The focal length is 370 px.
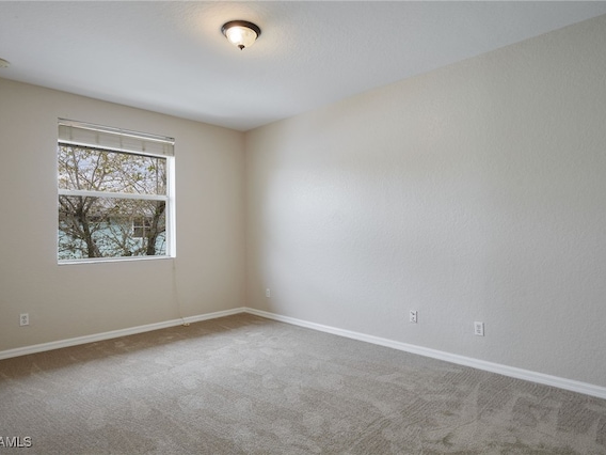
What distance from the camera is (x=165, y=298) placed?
446cm

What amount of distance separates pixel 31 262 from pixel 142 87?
199cm

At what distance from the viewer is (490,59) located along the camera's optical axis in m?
3.02

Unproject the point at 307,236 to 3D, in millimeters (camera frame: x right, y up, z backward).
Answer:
(56, -110, -4477)

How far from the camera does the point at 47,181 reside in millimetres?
3594

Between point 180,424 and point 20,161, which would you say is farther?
point 20,161

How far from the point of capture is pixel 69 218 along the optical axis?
12.7ft

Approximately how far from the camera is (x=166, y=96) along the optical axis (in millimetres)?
3907

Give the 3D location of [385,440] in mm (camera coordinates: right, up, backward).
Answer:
(448, -1155, -2008)

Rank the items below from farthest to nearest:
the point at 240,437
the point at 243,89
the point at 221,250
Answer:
the point at 221,250
the point at 243,89
the point at 240,437

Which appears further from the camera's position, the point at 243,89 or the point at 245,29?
the point at 243,89

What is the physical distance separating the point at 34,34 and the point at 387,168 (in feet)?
10.1

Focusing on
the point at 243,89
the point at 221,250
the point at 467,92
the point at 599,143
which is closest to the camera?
the point at 599,143

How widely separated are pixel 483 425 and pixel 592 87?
7.73ft

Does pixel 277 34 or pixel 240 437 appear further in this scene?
pixel 277 34

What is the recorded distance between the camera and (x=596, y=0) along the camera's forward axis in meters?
2.35

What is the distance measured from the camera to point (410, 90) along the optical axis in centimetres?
352

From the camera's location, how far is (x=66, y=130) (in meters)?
3.75

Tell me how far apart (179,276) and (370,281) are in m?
2.37

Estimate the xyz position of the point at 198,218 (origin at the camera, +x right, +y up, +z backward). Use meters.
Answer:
(-1.36, 0.12, -4.80)

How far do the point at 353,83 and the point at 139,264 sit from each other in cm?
308

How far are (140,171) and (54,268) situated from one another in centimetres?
144

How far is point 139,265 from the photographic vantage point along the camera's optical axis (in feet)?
14.0
